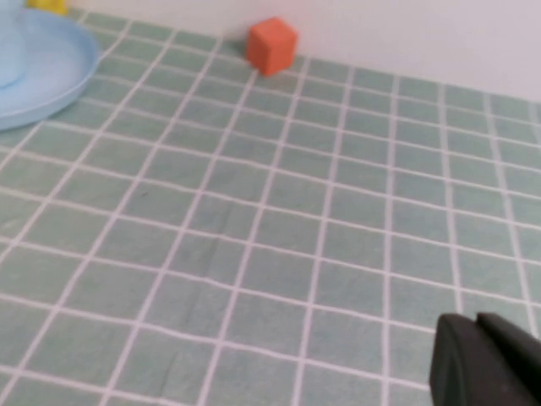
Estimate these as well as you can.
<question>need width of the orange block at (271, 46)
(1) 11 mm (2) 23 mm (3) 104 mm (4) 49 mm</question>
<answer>(4) 49 mm</answer>
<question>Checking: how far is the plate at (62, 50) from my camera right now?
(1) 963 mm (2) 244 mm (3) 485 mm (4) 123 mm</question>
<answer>(3) 485 mm</answer>
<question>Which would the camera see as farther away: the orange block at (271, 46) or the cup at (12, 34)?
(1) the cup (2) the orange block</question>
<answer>(2) the orange block</answer>
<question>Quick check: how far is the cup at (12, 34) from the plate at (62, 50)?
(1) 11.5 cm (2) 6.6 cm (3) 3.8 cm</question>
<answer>(2) 6.6 cm</answer>
